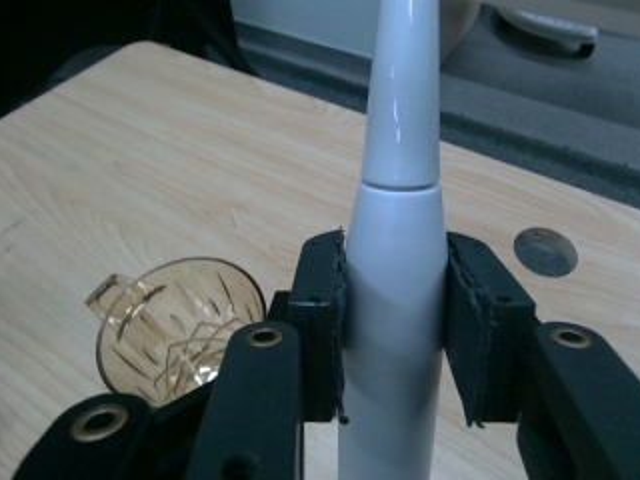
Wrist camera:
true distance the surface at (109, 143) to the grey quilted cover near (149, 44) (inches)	No grey quilted cover in view
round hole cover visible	Yes
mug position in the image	(177, 327)
